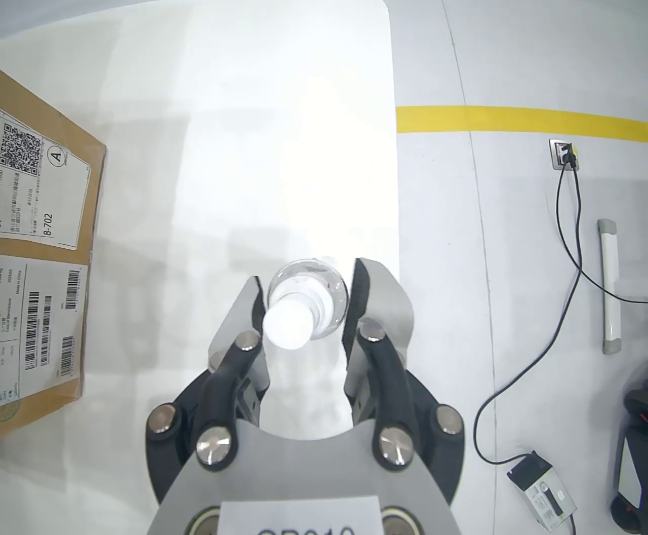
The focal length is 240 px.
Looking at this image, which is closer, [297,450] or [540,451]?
[297,450]

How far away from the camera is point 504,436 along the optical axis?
79.3 cm

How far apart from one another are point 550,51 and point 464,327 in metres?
1.291

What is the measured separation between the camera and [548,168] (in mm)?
899

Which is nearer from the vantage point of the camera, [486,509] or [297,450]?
[297,450]

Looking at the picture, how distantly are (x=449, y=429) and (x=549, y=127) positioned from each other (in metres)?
1.391

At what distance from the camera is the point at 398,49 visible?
90.3 cm

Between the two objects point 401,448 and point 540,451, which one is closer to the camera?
point 401,448

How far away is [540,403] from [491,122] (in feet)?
3.430

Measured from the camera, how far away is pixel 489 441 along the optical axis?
794 millimetres

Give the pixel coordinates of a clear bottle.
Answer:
[308, 298]

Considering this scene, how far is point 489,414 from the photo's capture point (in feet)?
2.628

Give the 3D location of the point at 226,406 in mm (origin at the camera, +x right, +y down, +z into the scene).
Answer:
(-26, 41, 72)

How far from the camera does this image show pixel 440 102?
0.898m

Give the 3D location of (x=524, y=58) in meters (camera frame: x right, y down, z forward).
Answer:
(0.889, -0.895, 0.927)

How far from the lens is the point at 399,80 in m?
0.896

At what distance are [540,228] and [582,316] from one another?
0.348m

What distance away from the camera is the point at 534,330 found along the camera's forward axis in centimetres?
83.4
